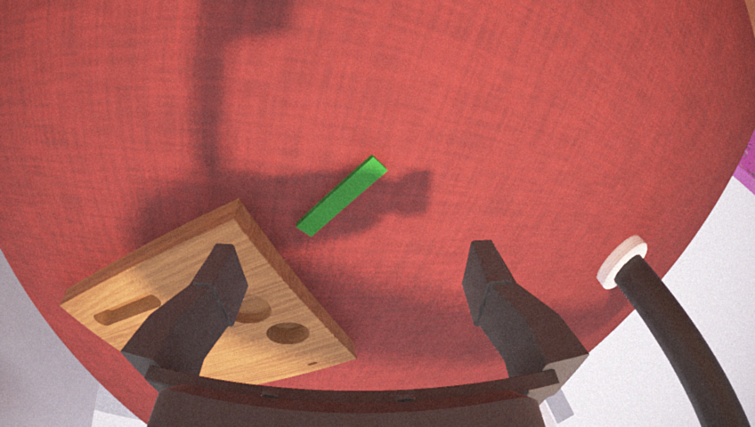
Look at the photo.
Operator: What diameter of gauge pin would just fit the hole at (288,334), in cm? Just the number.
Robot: 3.6
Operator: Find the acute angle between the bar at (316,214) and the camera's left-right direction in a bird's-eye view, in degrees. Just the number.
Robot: 40
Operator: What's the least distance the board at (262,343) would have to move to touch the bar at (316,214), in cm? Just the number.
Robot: 2.2
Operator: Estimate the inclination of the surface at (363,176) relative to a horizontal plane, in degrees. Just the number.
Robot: 0
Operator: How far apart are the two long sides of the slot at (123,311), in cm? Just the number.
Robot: 1.7
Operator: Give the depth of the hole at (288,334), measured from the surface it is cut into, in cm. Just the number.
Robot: 1.7
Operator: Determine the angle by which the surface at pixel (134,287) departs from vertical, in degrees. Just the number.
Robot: 90
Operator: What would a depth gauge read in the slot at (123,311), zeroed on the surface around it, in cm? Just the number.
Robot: 1.7
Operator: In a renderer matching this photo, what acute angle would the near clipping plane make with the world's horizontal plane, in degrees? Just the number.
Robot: 40
